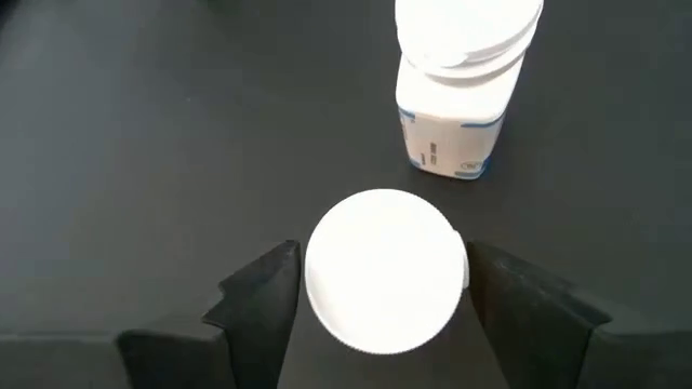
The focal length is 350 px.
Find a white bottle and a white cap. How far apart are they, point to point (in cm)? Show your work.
White bottle: pixel (465, 37), depth ≈ 9.0 cm
White cap: pixel (385, 257), depth ≈ 9.9 cm
Difference across the image ≈ 6.2 cm
Depth difference = 9.9 - 9.0 = 0.9 cm
Straight-line distance = sqrt(difference across the image^2 + depth difference^2) = sqrt(6.2^2 + 0.9^2) = 6.3 cm
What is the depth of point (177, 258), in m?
0.19
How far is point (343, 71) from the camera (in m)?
0.20
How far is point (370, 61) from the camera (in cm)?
19.6
